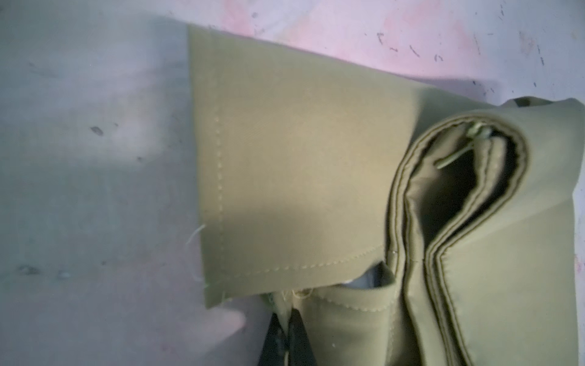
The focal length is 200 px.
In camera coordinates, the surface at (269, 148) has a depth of 7.8 centimetres.
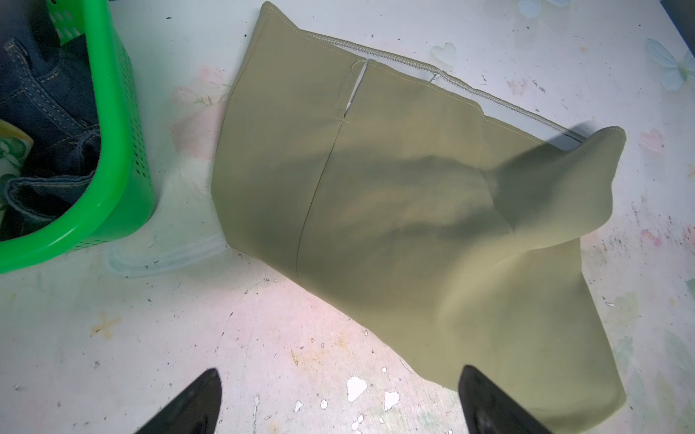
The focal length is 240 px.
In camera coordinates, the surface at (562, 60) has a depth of 32.6 centimetres.
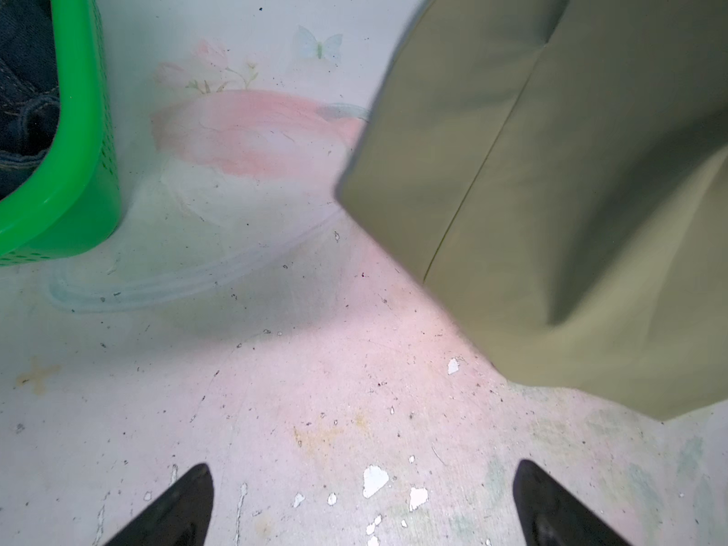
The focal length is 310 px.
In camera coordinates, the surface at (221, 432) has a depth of 20.4 centimetres.
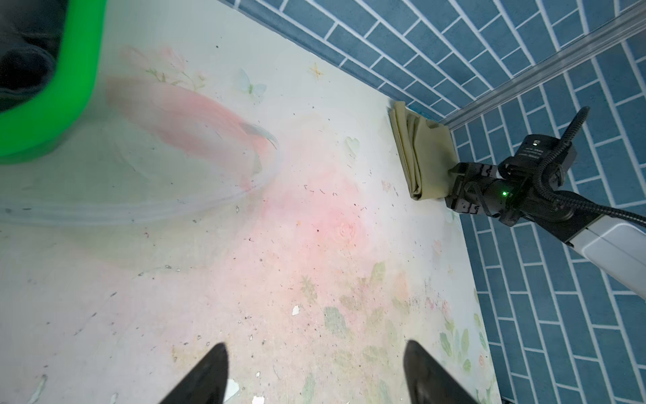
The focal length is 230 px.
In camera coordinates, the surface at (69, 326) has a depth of 17.0 centimetres.
